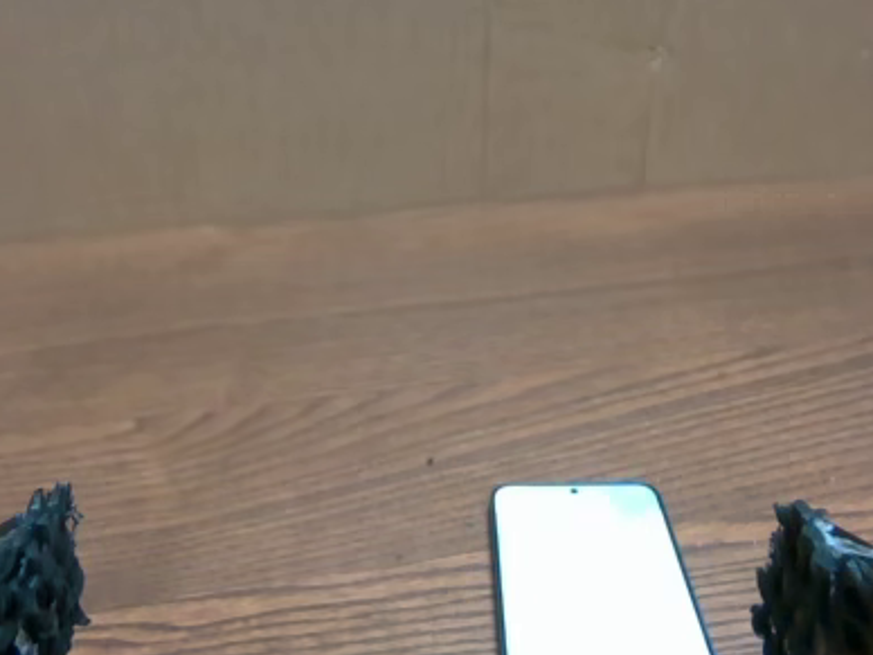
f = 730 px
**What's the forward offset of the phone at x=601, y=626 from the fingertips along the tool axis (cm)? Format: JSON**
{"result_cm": 11.8}

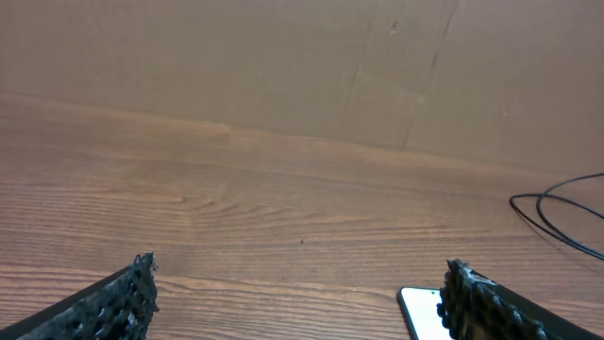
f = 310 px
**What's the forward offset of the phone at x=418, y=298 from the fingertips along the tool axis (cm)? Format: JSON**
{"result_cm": 15.0}

